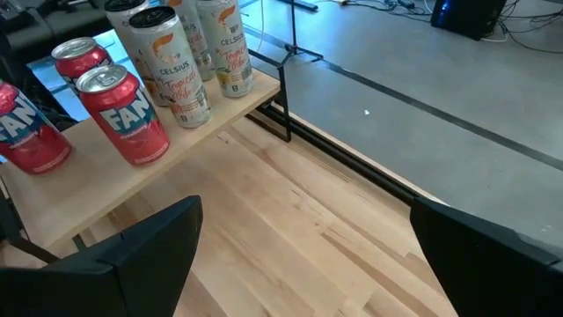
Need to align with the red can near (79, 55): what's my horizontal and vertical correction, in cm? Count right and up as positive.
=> (-27.4, +5.2)
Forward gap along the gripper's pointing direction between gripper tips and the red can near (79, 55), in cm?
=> 28.3
